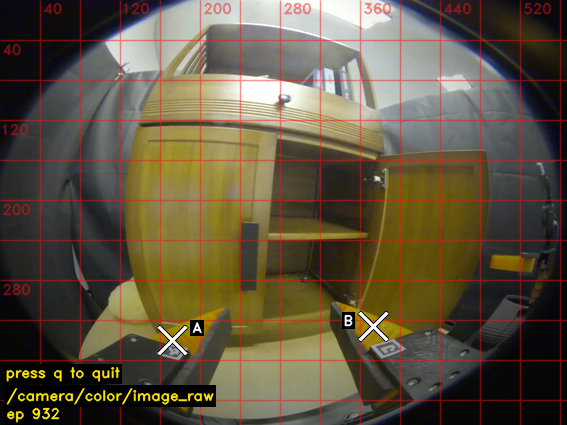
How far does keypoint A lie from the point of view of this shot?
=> 6.8 cm.
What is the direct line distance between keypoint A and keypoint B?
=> 11.9 cm.
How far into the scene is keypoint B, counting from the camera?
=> 8.6 cm.
